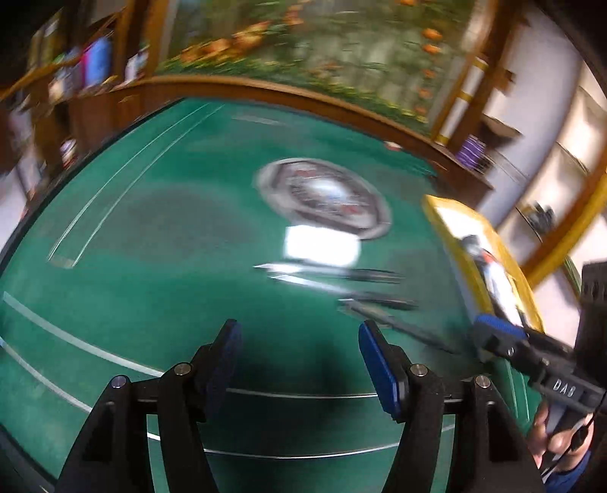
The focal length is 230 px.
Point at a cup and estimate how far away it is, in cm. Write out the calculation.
Position in the image: (322, 246)
Edge pixels: (284, 239), (360, 252)
Size in the image = sqrt((360 - 284)^2 + (252 - 239)^2) = 77 px
Real size: about 8.5 cm
Depth = focal length * real size / size in the image = 230 * 8.5 / 77 = 25.4 cm
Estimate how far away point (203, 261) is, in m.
0.190
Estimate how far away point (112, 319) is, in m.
0.131
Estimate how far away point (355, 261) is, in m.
0.241
